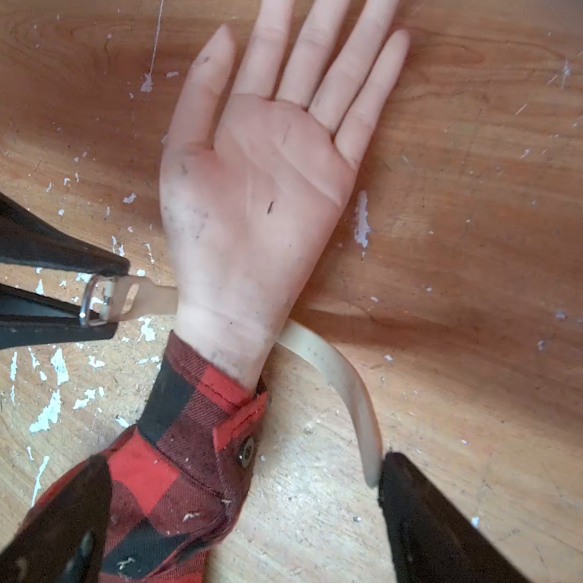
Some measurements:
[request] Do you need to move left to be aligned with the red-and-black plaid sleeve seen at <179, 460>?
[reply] yes
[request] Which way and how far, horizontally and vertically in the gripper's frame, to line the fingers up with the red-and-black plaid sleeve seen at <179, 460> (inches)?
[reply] left by 1.1, then down by 1.8
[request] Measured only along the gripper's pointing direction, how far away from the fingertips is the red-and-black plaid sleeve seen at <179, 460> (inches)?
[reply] 1.5
